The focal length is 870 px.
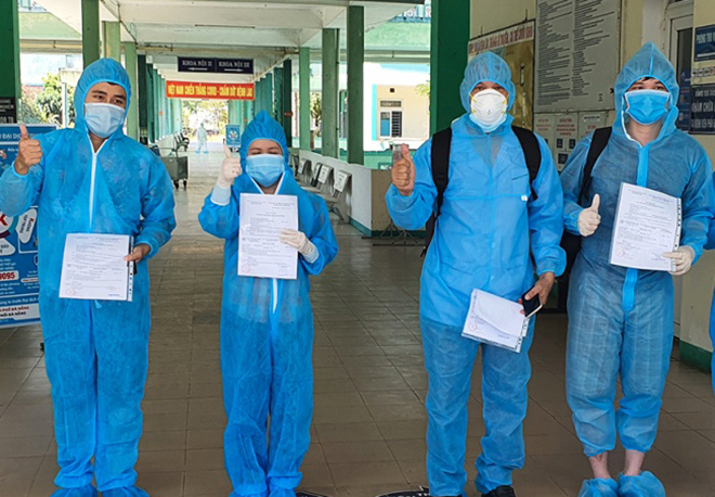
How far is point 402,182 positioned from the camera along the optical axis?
3291 millimetres

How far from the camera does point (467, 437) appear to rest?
15.1ft

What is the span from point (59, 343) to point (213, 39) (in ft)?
75.2

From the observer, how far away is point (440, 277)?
137 inches

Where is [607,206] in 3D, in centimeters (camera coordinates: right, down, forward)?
(104, -17, 362)

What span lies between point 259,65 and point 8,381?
30.8 metres

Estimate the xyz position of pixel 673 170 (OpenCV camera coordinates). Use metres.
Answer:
(1.29, -0.32, 3.56)

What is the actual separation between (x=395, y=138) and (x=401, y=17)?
12.6m

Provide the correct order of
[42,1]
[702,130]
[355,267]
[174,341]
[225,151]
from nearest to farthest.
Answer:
[225,151], [702,130], [174,341], [355,267], [42,1]

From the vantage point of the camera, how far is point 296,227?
3.48 metres

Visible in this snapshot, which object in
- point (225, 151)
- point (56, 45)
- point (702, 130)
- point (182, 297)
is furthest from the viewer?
point (56, 45)

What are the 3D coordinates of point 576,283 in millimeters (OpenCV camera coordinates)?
(926, 149, 3689)

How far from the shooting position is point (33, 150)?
132 inches

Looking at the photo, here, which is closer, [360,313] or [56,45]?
[360,313]

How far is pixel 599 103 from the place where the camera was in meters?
6.64

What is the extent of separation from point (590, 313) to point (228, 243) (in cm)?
152

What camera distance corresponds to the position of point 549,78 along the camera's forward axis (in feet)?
24.8

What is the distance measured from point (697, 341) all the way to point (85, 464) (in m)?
4.08

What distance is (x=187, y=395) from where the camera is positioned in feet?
17.5

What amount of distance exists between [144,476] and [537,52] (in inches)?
210

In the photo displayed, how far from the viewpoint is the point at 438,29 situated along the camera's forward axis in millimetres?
9914

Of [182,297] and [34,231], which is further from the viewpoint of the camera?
[182,297]

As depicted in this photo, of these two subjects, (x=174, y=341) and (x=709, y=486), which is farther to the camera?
(x=174, y=341)
